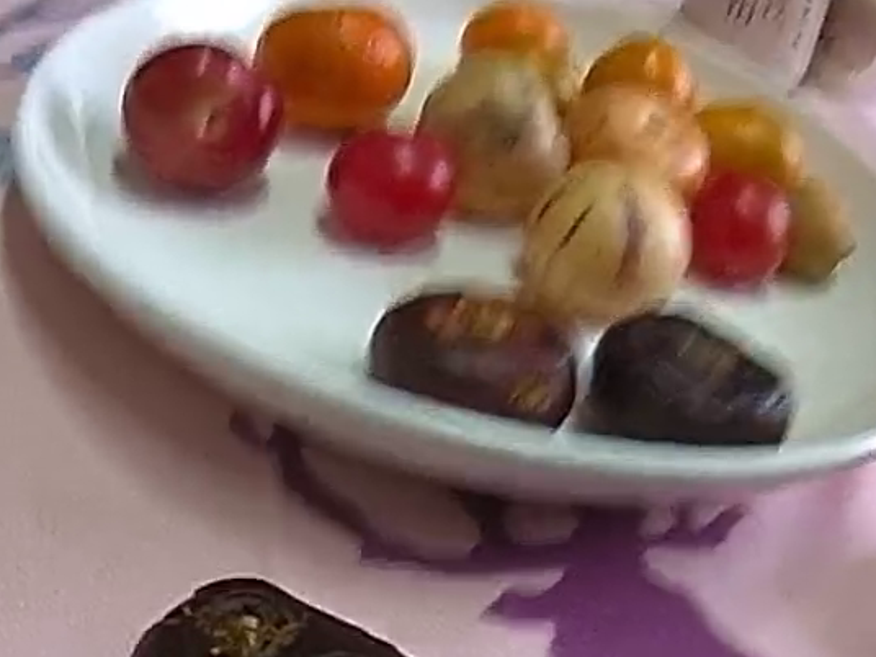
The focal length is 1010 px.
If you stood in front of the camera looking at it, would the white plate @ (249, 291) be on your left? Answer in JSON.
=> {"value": "no"}
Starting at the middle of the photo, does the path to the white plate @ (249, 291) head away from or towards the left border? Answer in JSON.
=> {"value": "towards"}
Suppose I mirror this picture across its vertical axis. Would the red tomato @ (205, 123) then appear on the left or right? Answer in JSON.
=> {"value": "right"}
